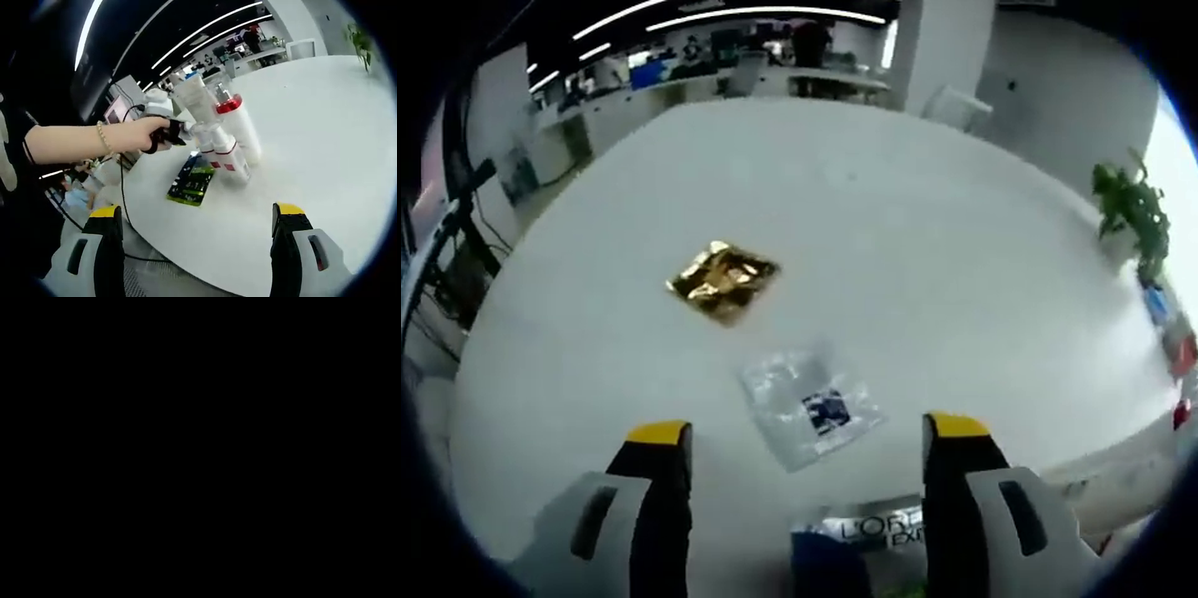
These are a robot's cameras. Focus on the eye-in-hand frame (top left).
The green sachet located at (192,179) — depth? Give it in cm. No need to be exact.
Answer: ~30 cm.
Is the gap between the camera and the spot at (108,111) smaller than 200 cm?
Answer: Yes.
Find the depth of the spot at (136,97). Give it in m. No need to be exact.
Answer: ~3.88 m.
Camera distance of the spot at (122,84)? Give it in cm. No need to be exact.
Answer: ~361 cm.
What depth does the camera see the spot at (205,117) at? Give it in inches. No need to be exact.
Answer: ~9 in.
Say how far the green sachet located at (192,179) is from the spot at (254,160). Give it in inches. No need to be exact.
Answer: ~6 in.
